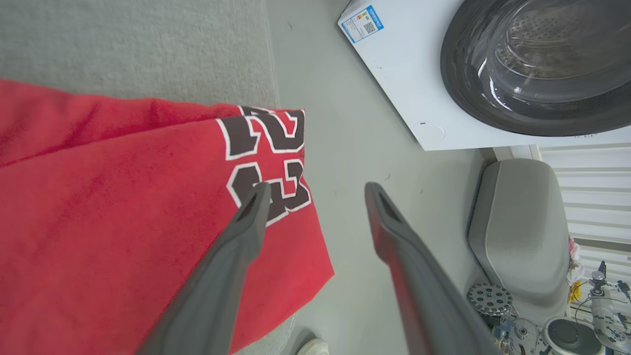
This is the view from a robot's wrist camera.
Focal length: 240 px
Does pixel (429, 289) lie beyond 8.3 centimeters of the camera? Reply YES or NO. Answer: NO.
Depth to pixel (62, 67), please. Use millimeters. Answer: It's about 107 millimeters away.
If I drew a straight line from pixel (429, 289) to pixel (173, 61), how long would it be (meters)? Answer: About 0.167 meters apart.
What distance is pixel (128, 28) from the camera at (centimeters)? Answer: 12.5 centimeters.
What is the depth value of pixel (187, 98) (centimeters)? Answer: It's roughly 14.3 centimeters from the lens.
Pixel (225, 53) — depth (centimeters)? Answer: It's 16.0 centimeters away.
